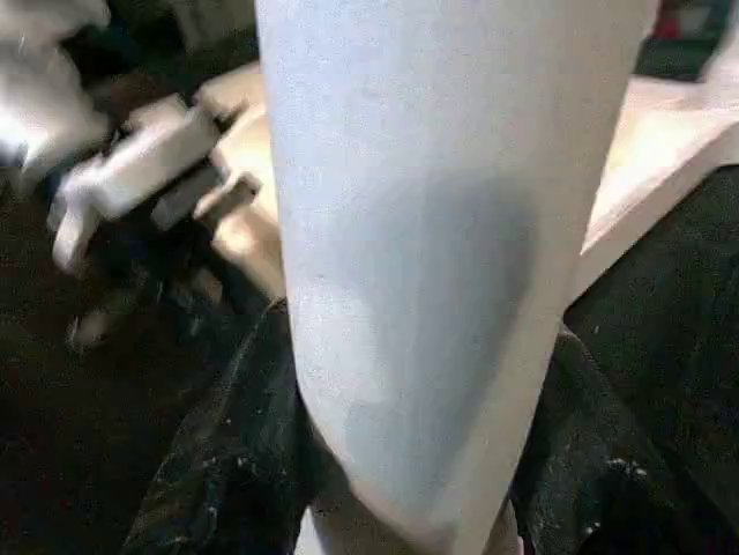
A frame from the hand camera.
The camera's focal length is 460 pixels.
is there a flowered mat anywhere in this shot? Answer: No, none visible
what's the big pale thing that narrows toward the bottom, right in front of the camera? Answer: A smooth, white tube-like object
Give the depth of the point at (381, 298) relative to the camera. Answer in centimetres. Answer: 5.7cm.
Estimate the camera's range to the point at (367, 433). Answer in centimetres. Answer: 6.8cm.
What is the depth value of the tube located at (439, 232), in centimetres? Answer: 5.2cm.
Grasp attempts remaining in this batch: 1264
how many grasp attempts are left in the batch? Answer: There are 1264 grasp attempts left in the batch.
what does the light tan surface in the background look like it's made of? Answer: Probably wood
